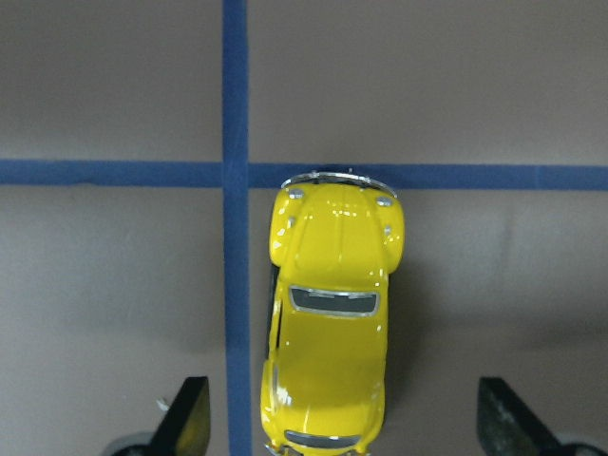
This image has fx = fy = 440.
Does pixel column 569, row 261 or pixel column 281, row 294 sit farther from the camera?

pixel column 569, row 261

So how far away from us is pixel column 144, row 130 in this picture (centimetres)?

17.3cm

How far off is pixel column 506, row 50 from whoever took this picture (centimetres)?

16.9cm

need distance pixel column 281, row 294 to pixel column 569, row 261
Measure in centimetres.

11.9cm

